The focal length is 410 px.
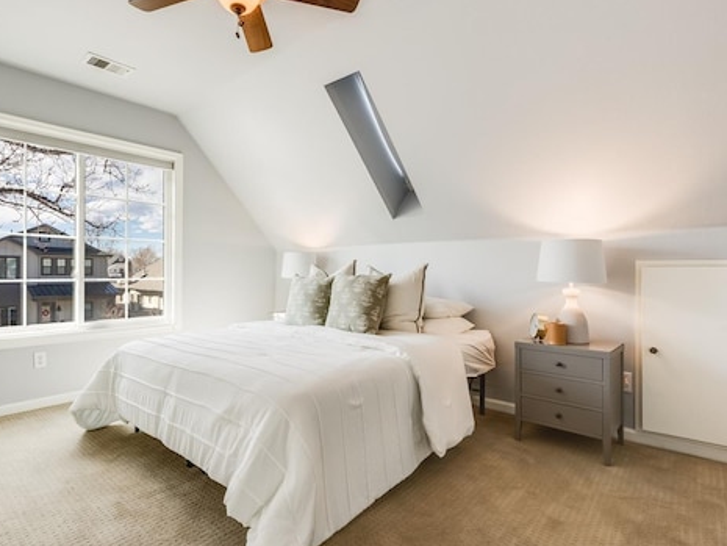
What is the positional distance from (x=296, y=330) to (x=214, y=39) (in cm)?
199

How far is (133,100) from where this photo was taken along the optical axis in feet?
11.4

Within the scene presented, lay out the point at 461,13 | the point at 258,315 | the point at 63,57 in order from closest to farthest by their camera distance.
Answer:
the point at 461,13 < the point at 63,57 < the point at 258,315

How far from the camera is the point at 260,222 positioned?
15.2 ft

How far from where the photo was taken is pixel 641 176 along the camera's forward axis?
2593 millimetres

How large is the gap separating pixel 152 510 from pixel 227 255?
2.84 metres

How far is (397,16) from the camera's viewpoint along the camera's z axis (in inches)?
93.2

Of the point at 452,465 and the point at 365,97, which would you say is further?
the point at 365,97

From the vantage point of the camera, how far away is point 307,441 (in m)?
1.51

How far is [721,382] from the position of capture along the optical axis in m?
2.58

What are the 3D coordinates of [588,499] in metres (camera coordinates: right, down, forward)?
(1.06, 1.08, 2.10)

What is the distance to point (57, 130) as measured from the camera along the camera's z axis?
3.00m

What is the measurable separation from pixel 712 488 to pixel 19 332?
445cm

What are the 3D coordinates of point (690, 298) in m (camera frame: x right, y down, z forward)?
(1.93, 0.15, 2.65)

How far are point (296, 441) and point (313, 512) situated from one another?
0.24 m

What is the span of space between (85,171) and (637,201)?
411 centimetres

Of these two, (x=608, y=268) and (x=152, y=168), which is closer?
(x=608, y=268)

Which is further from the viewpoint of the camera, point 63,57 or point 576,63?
point 63,57

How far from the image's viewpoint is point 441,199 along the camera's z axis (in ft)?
11.0

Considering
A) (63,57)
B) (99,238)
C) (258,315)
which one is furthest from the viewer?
(258,315)

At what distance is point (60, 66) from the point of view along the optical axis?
2.81 m

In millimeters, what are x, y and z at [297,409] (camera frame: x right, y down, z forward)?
(-259, 520, 1566)

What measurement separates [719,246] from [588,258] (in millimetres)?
740
